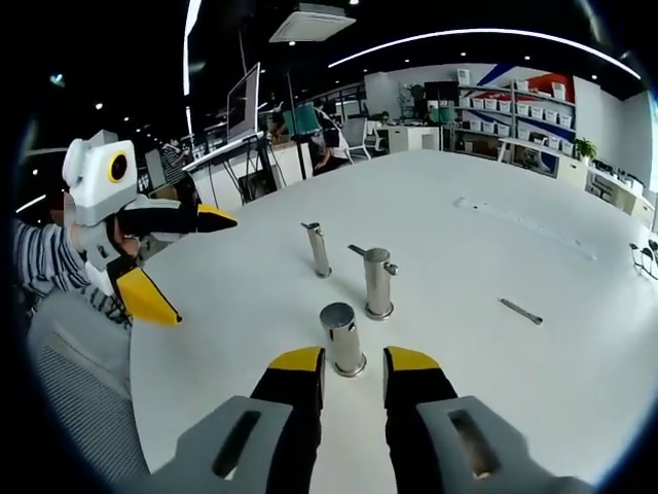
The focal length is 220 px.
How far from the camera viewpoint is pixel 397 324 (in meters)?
0.176

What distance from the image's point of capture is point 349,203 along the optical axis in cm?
41.8

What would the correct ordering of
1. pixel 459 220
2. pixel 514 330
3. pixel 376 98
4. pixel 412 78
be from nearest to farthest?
pixel 514 330 < pixel 459 220 < pixel 412 78 < pixel 376 98

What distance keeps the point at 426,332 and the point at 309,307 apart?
0.367 ft

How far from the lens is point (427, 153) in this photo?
829mm

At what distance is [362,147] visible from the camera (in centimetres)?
234.2

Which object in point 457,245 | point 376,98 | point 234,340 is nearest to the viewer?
point 234,340

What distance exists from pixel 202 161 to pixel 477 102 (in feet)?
18.190

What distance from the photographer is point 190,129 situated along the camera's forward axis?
327.1cm

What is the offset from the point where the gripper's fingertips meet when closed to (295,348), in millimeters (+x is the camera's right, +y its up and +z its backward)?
(-44, -20, -43)

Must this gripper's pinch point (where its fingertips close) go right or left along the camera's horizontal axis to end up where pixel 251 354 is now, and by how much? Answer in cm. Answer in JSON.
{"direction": "left", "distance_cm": 8.5}

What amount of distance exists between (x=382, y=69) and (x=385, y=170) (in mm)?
5990

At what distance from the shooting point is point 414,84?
4.074 m

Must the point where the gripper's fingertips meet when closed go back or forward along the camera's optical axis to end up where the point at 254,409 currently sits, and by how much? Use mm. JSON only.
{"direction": "back", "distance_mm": 72}

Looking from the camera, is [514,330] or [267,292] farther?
[267,292]

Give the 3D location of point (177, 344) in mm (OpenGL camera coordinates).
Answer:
(-184, -102, -173)

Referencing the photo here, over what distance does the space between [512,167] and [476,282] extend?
0.777 metres

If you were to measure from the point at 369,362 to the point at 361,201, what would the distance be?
329 mm

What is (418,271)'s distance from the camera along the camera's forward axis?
0.228 metres

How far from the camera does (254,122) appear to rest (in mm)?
518

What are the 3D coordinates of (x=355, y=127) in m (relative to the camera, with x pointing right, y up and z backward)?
(0.153, 1.538, -2.360)

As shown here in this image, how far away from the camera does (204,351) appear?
167mm

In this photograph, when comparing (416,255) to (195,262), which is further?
(195,262)

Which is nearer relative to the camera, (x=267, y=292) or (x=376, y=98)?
(x=267, y=292)

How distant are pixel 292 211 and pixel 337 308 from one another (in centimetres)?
34.3

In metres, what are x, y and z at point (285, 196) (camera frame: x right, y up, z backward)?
(-0.146, 0.143, -0.526)

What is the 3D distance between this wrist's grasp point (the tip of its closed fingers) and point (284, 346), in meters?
0.074
